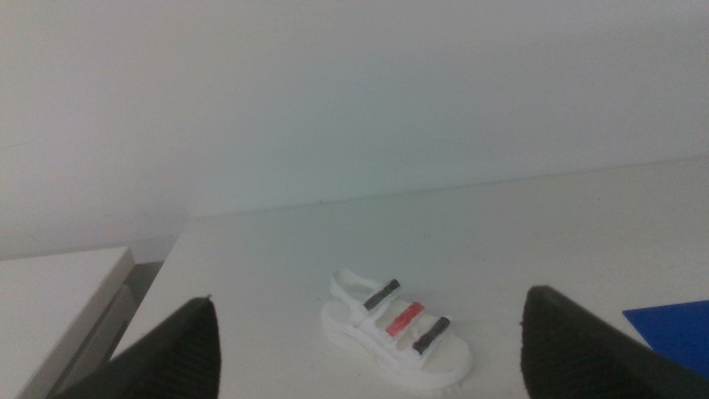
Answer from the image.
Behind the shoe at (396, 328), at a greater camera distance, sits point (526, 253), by 12.8cm.
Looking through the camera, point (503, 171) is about 65.0cm away.
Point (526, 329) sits 11.5cm from the camera.
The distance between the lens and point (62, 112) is 58.9cm.
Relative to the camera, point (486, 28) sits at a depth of 56.8cm.
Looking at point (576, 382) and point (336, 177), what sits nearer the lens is point (576, 382).
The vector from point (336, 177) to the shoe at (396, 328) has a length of 30.6cm.
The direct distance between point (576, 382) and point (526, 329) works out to 2.2cm.
